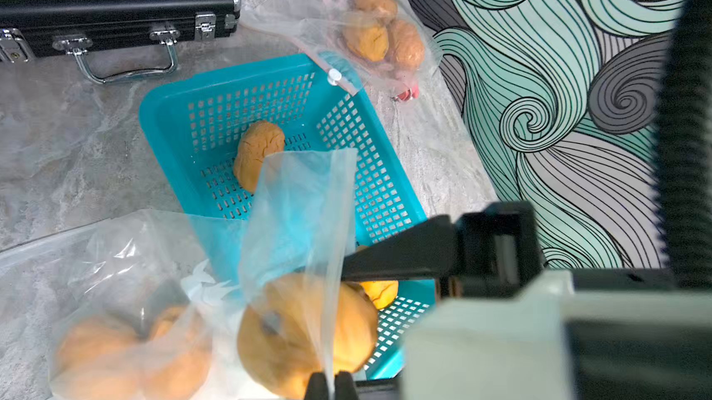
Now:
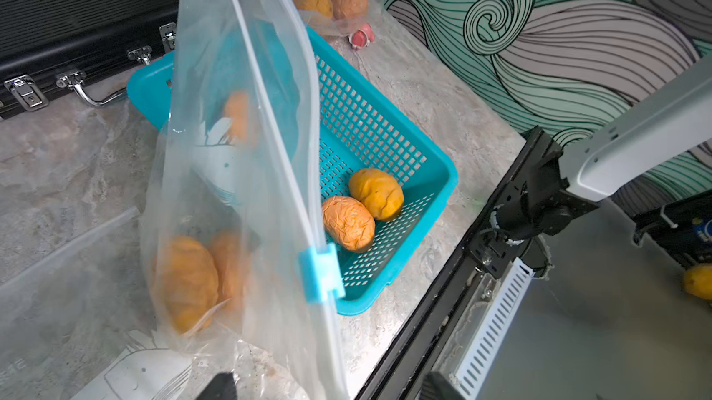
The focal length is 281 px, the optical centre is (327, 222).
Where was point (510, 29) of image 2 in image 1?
[545, 138]
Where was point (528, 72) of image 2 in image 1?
[544, 184]
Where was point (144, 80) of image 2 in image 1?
[162, 100]
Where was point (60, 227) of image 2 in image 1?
[15, 225]
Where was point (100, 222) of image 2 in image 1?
[66, 231]
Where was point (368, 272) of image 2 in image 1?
hidden
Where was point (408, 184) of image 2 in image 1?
hidden
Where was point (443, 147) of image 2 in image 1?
hidden
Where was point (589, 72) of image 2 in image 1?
[598, 211]
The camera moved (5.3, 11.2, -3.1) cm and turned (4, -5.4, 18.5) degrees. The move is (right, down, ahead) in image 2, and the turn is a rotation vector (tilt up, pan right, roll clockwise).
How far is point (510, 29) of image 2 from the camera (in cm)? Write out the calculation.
In image 1: (545, 138)
Lens distortion: small, but non-square pixels can throw off triangulation
Estimated depth ≈ 58.6 cm
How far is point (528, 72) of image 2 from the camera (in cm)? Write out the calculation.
In image 1: (544, 184)
Lens distortion: small, but non-square pixels can throw off triangulation
Estimated depth ≈ 61.0 cm
